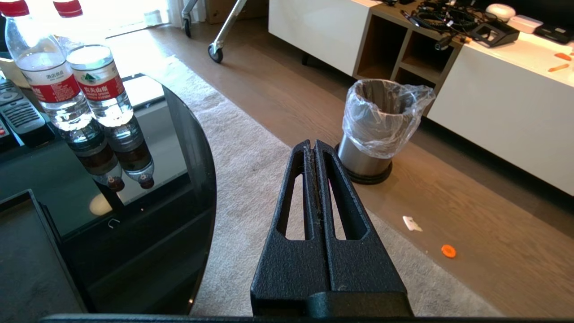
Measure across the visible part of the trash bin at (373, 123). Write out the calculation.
Actual span ≈ 21.8 cm
Edges: (344, 106), (406, 143)
Apparent span = √((406 − 344)² + (143 − 106)²) = 72 px
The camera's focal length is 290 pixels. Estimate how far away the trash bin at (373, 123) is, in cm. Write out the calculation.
Depth = focal length × actual span / apparent span = 290 × 21.8 / 72 = 87.8 cm
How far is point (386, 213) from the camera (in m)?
0.994
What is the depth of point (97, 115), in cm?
50.1
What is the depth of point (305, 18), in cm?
140.5
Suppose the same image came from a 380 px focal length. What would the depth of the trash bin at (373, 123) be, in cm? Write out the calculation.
Depth = focal length × actual span / apparent span = 380 × 21.8 / 72 = 115.1 cm
